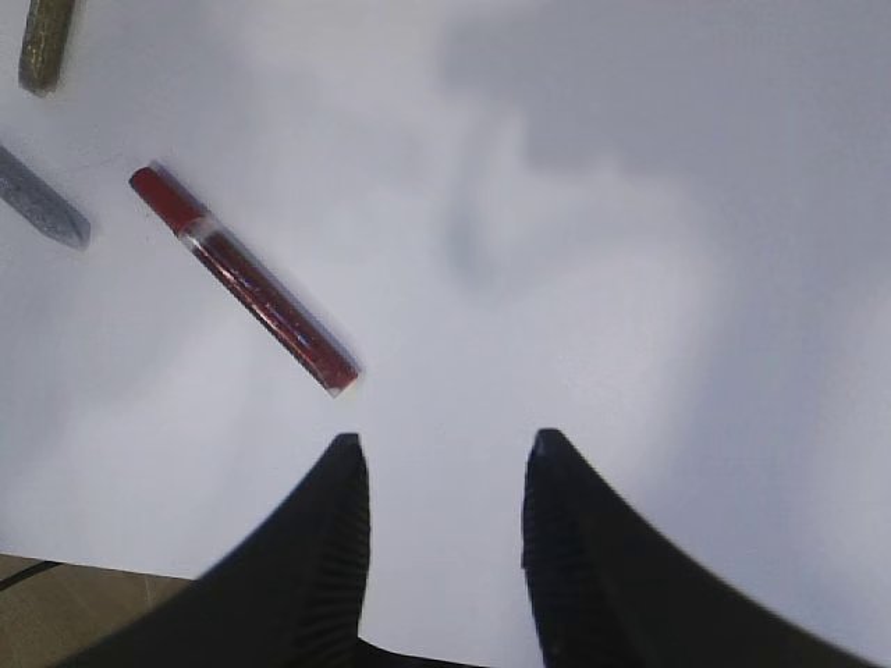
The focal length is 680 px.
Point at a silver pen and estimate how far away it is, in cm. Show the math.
Pixel: (43, 202)
Endpoints: (24, 217), (50, 187)
Size in the image = √((50 − 24)² + (217 − 187)²) = 40 px
Physical size ≈ 1.9 cm
Distance = focal length × physical size / size in the image = 680 × 1.9 / 40 = 32.3 cm
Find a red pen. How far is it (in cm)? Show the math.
Pixel: (244, 277)
Endpoints: (141, 170), (350, 384)
Size in the image = √((350 − 141)² + (384 − 170)²) = 299 px
Physical size ≈ 13.0 cm
Distance = focal length × physical size / size in the image = 680 × 13.0 / 299 = 29.6 cm
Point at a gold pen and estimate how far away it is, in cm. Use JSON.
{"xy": [46, 43], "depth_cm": 30.1}
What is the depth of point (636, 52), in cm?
23.9
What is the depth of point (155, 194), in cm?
29.8
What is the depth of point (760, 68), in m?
0.229
